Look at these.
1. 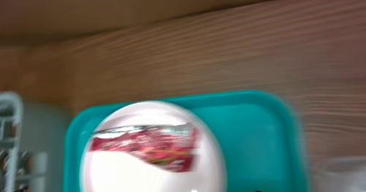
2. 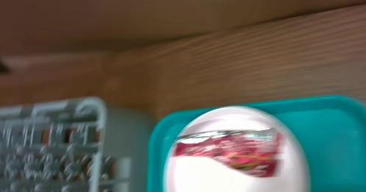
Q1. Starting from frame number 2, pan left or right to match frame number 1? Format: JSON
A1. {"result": "right"}

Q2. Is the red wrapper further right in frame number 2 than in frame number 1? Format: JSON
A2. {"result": "yes"}

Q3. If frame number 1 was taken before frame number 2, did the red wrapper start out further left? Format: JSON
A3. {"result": "yes"}

